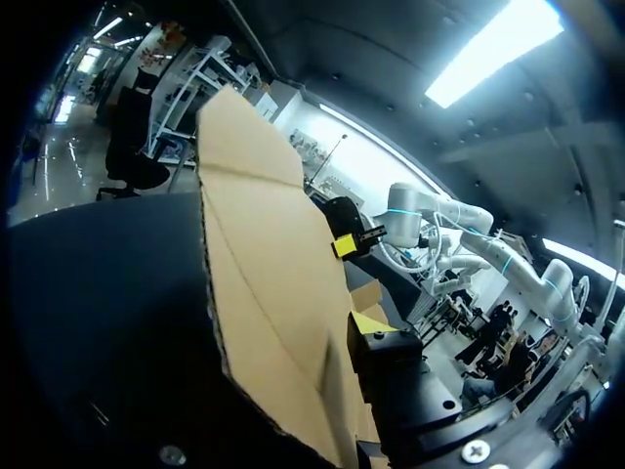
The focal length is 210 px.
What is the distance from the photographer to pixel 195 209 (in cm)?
39.6

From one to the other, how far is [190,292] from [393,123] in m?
4.956

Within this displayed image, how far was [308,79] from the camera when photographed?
12.044ft

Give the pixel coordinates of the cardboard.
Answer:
(265,254)

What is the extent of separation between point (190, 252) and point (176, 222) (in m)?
0.090

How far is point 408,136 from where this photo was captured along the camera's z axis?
3968mm

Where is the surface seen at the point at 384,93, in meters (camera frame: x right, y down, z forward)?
(1.271, -3.002, 3.223)

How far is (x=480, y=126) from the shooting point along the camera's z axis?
6.958 ft

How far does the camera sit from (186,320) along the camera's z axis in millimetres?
177

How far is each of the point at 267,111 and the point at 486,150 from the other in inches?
158.98

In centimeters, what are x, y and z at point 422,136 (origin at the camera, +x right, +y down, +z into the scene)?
(230.8, -241.1, 384.9)

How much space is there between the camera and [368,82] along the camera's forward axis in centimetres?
314.5

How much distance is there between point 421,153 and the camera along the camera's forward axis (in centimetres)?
404.3

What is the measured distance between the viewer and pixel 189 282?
22.7 centimetres

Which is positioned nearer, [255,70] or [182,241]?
[182,241]

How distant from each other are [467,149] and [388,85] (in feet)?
6.121

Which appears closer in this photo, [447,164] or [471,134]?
[471,134]

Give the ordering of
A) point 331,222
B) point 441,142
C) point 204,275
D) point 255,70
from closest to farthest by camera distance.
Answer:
point 204,275
point 331,222
point 255,70
point 441,142
